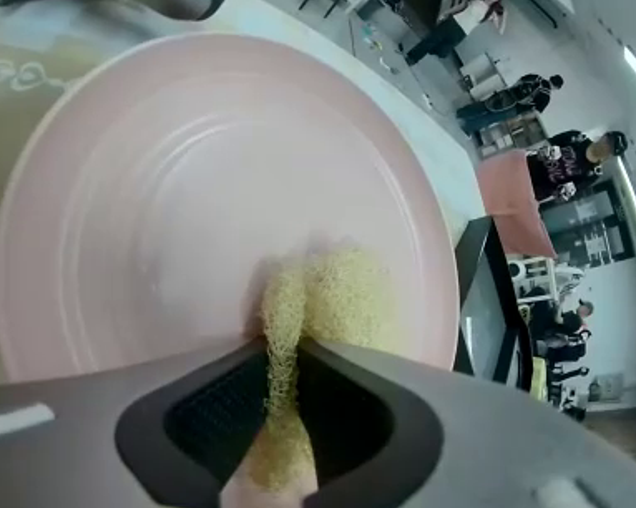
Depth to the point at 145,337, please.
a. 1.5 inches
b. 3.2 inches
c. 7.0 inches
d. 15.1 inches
b.
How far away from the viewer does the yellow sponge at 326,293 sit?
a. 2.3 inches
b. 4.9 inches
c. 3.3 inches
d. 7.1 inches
b.
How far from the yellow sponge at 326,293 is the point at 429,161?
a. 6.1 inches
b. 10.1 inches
b.
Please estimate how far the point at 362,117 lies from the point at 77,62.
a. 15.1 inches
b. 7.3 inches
b.
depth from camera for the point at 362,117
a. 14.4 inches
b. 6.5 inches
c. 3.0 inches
b.
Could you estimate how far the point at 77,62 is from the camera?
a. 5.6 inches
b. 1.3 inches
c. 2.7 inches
c.
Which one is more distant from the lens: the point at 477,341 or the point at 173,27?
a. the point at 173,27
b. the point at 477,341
b.
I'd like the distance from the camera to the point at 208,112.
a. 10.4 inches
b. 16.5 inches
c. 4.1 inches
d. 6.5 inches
c.
